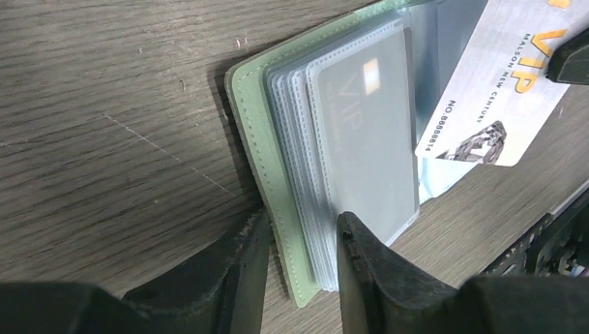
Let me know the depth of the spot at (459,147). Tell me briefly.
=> It's 176 mm away.
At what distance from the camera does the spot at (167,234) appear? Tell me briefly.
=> 131 mm.
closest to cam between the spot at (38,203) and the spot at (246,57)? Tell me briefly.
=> The spot at (38,203) is closest.
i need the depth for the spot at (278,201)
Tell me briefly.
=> Around 146 mm.
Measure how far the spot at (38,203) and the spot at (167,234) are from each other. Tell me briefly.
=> Looks like 37 mm.
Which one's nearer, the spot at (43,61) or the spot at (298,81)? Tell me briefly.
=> Going with the spot at (43,61).
